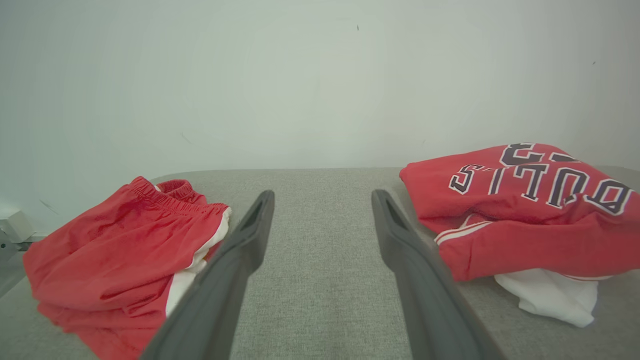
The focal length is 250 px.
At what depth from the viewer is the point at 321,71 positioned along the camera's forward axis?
525 millimetres

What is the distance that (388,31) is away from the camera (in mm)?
493

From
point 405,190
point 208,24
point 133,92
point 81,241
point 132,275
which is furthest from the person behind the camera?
point 133,92

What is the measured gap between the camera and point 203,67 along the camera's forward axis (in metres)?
0.511

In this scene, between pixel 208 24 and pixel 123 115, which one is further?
pixel 123 115

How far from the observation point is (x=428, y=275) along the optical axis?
0.068m

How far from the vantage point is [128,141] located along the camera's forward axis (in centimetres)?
57.5

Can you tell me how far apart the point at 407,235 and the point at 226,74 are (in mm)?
568

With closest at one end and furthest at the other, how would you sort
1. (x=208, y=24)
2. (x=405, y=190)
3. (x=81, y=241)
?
1. (x=81, y=241)
2. (x=405, y=190)
3. (x=208, y=24)

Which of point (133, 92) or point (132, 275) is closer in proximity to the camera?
point (132, 275)

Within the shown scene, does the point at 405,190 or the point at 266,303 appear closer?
the point at 266,303

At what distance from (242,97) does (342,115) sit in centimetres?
23.2

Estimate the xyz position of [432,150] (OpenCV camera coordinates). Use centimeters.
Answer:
(28.7, -10.6, 61.5)

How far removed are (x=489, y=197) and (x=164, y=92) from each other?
0.640 metres

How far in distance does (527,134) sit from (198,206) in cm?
76.9

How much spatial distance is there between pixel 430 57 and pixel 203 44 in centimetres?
48.7

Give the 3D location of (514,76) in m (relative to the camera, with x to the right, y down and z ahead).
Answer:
(0.450, -0.269, 0.538)

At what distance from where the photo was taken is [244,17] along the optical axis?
0.473 meters

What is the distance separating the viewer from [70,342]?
0.182 m

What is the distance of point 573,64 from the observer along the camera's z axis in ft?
1.721

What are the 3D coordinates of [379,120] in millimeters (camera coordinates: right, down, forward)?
(140, -172, 577)

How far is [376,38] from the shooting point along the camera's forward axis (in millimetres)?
499

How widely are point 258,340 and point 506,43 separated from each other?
713mm
